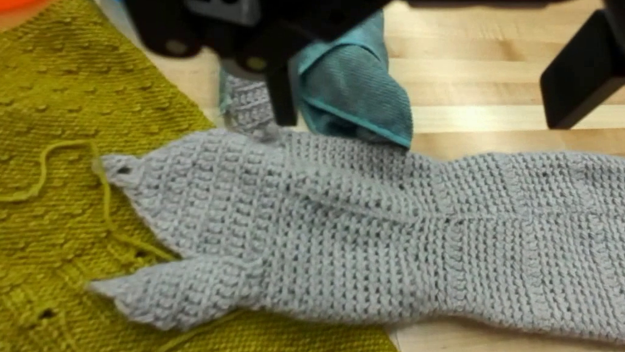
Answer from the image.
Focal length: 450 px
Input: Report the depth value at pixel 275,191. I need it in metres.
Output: 0.215
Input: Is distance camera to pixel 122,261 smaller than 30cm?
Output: yes
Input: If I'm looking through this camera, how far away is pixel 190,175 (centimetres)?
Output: 21.7
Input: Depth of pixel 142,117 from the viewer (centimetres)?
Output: 24.4
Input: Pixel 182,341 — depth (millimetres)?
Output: 202
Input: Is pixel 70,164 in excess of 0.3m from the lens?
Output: no
